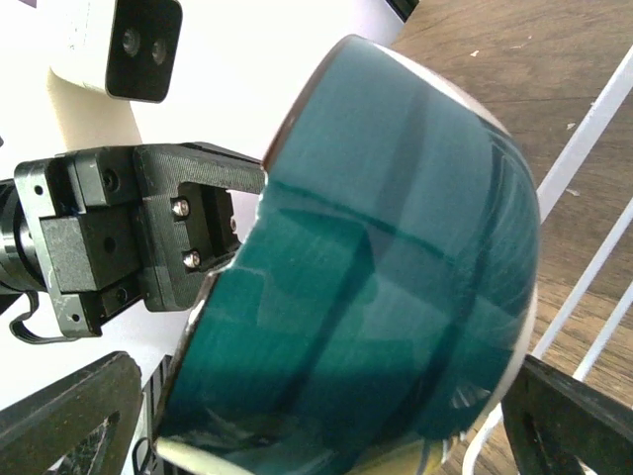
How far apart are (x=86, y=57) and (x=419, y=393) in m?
0.151

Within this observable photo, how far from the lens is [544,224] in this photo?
25.5 cm

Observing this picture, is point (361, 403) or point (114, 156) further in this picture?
point (114, 156)

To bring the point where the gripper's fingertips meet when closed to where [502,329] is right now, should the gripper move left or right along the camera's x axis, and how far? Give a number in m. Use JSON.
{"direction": "right", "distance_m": 0.030}

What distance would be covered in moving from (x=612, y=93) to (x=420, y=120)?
11.5 centimetres

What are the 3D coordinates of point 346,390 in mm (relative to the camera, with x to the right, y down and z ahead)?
(5, 23, 59)

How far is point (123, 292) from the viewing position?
14.9 cm

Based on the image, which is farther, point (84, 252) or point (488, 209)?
point (84, 252)

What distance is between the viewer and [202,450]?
0.062 m

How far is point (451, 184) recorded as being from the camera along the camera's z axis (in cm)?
6.1

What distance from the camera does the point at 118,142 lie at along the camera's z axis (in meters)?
0.163

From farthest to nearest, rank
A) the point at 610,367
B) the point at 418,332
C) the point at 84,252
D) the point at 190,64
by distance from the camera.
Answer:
the point at 190,64 > the point at 610,367 > the point at 84,252 > the point at 418,332

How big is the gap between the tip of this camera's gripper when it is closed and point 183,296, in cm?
8.1

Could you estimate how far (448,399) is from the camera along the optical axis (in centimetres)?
6.4

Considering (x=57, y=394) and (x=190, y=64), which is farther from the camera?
(x=190, y=64)

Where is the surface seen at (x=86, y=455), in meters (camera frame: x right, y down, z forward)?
(-0.047, 0.045, 0.079)

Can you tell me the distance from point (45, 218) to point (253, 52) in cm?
53.6

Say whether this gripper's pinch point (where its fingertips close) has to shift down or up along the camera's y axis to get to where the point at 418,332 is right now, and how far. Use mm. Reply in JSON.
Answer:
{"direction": "up", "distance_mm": 20}

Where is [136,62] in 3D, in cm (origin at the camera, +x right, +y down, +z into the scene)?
(-6.9, -6.8, 14.8)

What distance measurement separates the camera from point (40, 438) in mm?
62

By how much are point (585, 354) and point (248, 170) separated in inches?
7.71

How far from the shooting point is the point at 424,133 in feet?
0.203

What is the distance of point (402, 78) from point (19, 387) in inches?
29.28

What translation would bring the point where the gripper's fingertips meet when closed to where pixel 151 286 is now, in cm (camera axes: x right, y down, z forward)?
(-6.7, -1.5, 6.0)

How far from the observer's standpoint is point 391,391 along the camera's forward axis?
60 millimetres

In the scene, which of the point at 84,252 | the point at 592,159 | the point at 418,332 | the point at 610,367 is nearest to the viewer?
the point at 418,332

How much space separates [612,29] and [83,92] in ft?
1.194
